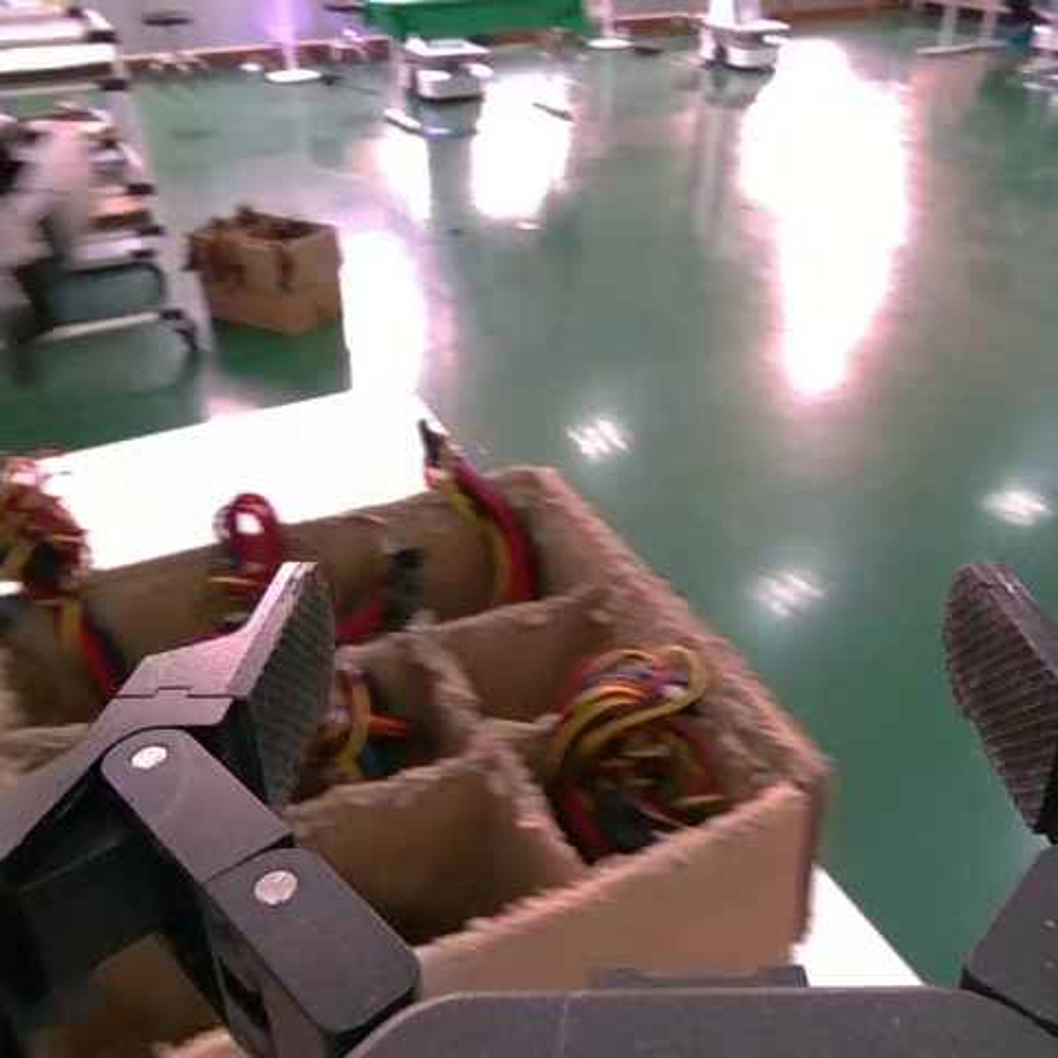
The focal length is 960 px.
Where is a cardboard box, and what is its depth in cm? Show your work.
Position in the image: (263, 254)
Opposite edges: (190, 254), (339, 287)
Size in the image = sqrt((339 - 190)^2 + (287 - 254)^2) = 153 px
Physical size: about 46.2 cm
Distance = focal length * physical size / size in the image = 960 * 46.2 / 153 = 289.9 cm
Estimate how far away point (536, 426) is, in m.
2.703
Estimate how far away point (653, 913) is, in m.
0.338
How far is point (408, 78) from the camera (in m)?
5.817
